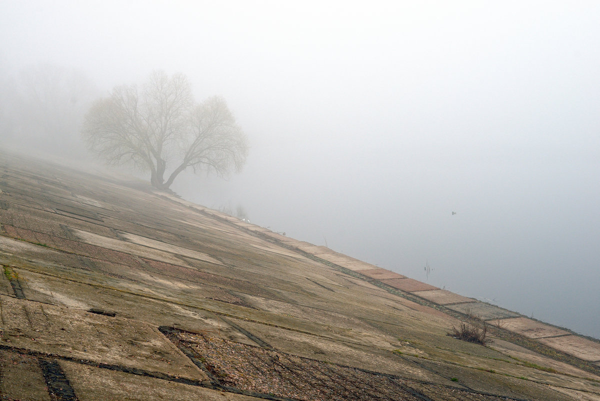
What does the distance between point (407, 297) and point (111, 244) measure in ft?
24.6

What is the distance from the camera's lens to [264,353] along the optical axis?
3252 millimetres

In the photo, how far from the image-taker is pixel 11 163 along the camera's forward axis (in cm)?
1484

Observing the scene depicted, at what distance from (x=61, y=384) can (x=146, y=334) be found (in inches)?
39.5

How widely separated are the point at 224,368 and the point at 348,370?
1197 millimetres

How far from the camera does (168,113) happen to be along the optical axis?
28.6 meters

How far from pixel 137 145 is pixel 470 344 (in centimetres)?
2658

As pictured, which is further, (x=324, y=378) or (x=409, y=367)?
(x=409, y=367)

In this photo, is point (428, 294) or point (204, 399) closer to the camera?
point (204, 399)

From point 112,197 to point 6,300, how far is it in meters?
12.3

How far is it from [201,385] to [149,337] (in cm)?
70

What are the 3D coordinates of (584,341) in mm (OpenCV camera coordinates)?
(6049, 2985, 8289)

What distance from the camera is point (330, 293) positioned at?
25.5 feet

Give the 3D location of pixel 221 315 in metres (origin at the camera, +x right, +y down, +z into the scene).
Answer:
(-0.81, 1.18, 4.02)

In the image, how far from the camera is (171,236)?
915 cm

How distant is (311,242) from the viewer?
2714 centimetres

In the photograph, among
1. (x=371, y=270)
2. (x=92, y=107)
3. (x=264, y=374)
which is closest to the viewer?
(x=264, y=374)

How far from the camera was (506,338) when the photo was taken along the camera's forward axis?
7898mm

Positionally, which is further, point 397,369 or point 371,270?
point 371,270

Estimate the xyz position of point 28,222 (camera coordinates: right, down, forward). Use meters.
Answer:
(-3.99, 0.32, 5.73)

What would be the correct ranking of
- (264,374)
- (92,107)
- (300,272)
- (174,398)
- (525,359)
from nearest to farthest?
1. (174,398)
2. (264,374)
3. (525,359)
4. (300,272)
5. (92,107)

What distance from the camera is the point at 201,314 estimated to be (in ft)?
12.6

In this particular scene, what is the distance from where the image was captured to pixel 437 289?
12023 mm
